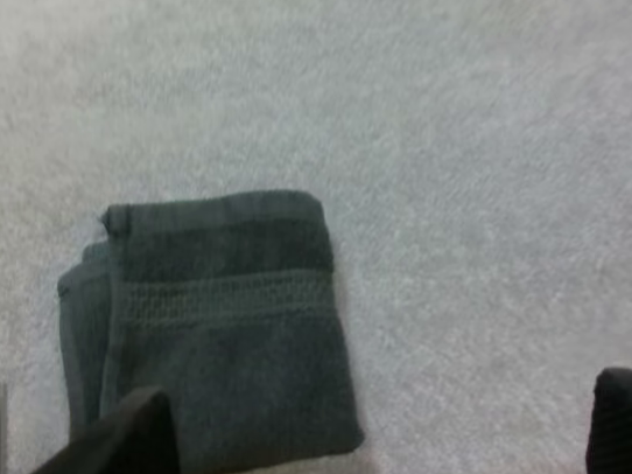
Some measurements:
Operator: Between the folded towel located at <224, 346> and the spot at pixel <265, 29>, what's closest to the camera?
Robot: the folded towel located at <224, 346>
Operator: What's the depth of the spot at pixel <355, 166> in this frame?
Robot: about 17.2 inches
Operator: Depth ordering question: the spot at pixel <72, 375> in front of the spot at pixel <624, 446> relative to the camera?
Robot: nope
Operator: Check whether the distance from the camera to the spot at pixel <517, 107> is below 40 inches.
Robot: yep
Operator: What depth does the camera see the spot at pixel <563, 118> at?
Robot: about 17.3 inches
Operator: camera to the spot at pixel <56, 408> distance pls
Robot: about 15.2 inches
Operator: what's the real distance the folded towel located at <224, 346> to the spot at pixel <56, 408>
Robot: about 3.8 inches
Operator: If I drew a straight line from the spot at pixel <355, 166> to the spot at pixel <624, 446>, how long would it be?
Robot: about 14.0 inches
